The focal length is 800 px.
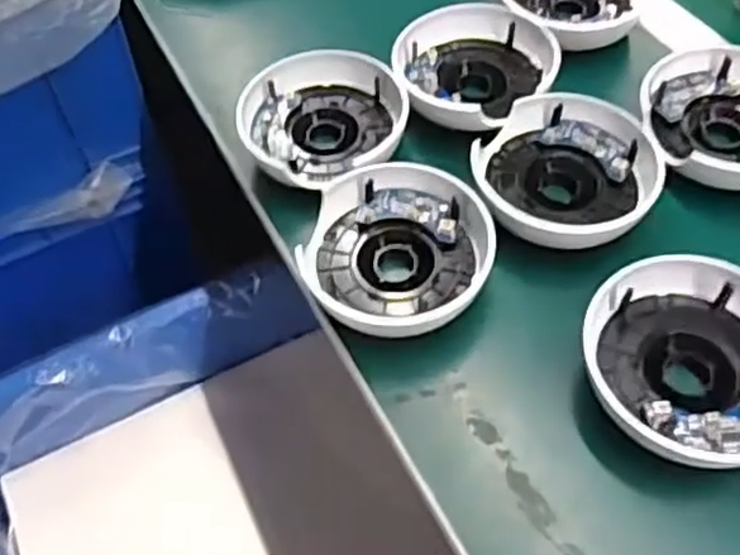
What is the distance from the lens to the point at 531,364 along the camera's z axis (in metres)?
0.511

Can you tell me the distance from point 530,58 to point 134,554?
1.762 ft

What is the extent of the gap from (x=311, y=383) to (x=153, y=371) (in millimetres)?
143

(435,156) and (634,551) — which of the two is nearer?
(634,551)

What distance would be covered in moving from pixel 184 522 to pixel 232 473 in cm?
5.8

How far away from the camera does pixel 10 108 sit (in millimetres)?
682

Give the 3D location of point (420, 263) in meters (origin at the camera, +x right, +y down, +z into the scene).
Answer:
(0.032, -0.010, 0.505)

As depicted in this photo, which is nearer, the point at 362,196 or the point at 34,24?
the point at 362,196

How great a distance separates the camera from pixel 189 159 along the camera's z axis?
2.524 feet

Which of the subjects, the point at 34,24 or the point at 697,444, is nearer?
the point at 697,444

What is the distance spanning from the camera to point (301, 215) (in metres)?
0.542

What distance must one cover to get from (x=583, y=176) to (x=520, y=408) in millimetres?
159

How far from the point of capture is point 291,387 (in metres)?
0.756

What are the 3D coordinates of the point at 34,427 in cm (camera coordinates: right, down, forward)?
(-28.7, 12.7, 69.1)

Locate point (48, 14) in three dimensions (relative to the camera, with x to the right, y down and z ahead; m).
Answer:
(-0.251, -0.206, 0.600)

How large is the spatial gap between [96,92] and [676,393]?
1.807 feet

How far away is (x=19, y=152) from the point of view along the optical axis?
717 millimetres

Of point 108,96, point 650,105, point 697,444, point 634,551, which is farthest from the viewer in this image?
point 108,96

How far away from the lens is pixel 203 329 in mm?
711

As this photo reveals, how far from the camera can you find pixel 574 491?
509mm

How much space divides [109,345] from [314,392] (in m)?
0.189

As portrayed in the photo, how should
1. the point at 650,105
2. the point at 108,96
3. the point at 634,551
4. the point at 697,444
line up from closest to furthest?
the point at 697,444, the point at 634,551, the point at 650,105, the point at 108,96

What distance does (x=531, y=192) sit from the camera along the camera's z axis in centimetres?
53.0
